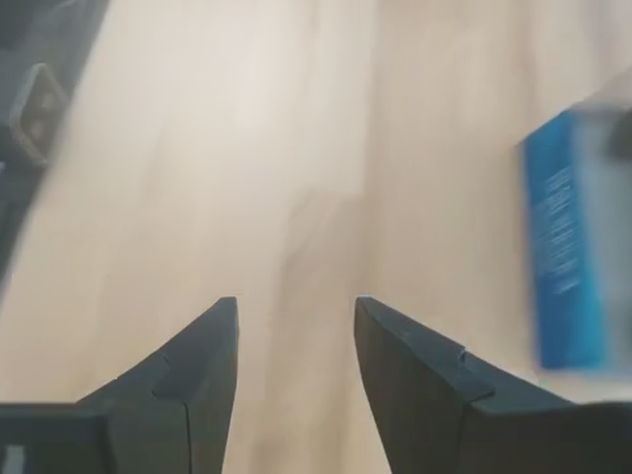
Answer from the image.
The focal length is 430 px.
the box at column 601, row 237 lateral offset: Right: 18.4 cm
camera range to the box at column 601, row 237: 24.1 cm
